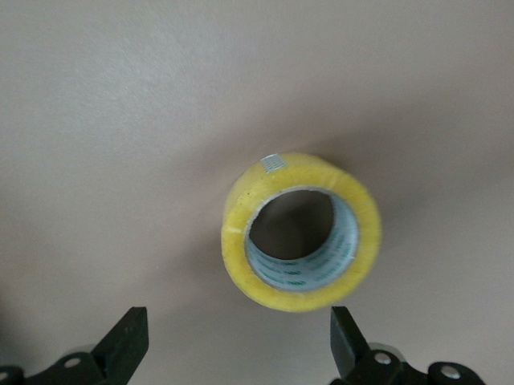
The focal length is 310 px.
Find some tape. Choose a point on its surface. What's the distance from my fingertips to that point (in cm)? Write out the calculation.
Where the fingertips would meet: at (239, 313), depth: about 16.4 cm
Tape: at (309, 282), depth: about 22.8 cm
Ahead = object depth - fingertip depth = 22.8 - 16.4 = 6.4 cm
Right of the fingertips: about 4.7 cm
Down from the fingertips: about 0.2 cm
Total distance = sqrt(ahead^2 + right^2 + down^2) = sqrt(6.4^2 + 4.7^2 + 0.2^2) = 7.9 cm
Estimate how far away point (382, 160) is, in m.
0.255
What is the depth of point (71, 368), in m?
0.100
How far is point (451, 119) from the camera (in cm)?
25.0
